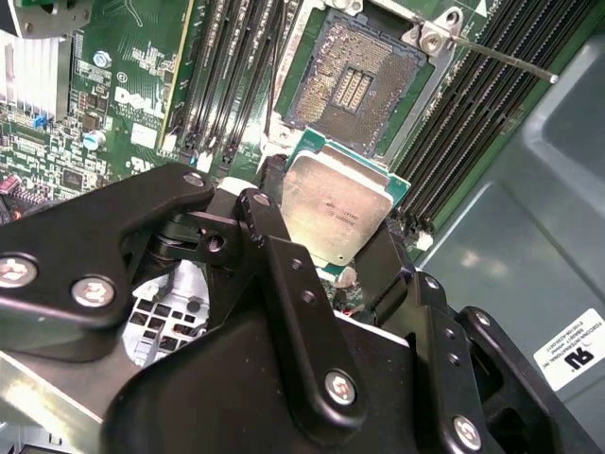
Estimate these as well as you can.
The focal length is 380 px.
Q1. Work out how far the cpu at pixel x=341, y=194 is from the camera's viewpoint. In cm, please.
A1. Approximately 14.3 centimeters.

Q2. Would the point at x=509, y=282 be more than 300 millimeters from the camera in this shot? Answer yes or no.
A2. No

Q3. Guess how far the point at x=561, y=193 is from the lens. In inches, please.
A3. 6.4 inches.

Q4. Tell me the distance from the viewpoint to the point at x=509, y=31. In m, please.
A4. Estimated at 0.172 meters.

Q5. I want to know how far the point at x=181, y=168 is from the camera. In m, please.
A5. 0.110 meters.

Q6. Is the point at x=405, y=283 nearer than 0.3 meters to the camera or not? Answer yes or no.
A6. Yes

